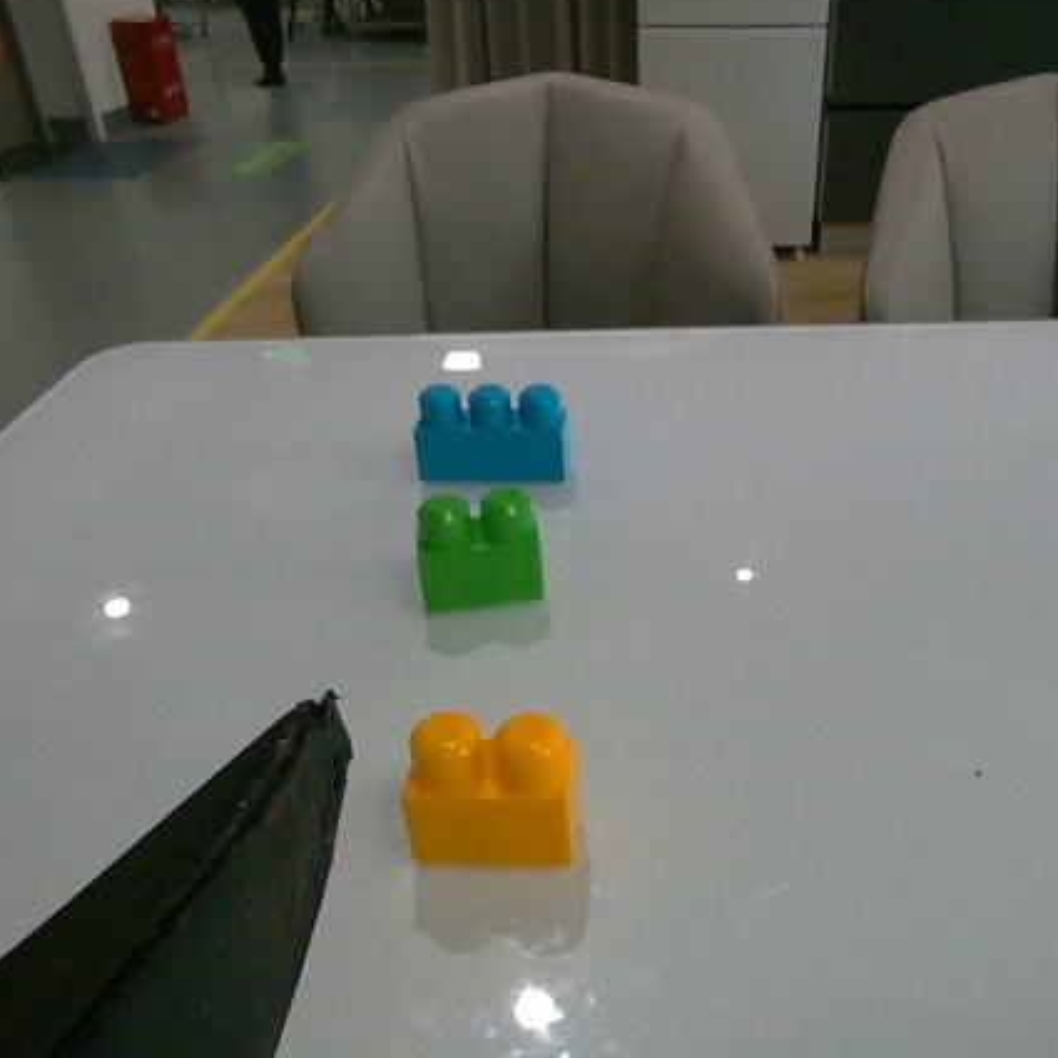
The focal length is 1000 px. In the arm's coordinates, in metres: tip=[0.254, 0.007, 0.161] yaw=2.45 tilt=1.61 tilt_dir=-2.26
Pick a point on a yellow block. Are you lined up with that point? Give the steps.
Yellow block: pixel (494, 787)
Going straight down, the gripper lands: below the picture
Error right in the picture ≈ -0.051 m
Error up in the picture ≈ 0.192 m
Picture right, in the arm's axes = (cos(yaw), sin(yaw)) = (cos(2.45), sin(2.45)) = (-0.770, 0.638)
Picture up, in the arm's axes = (-sin(yaw), cos(yaw)) = (-0.638, -0.770)
Move = error right × picture right + error up × picture up = -0.051 × (-0.770, 0.638) + 0.192 × (-0.638, -0.770) = (-0.083, -0.180) m
Target = tip + move = (0.254, 0.007) + (-0.083, -0.180) = (0.171, -0.173) m
Length of the move = √((-0.083)² + (-0.180)²) = 0.198 m
Lined up (within 0.02 m)? 0.198 ≥ 0.02, so no
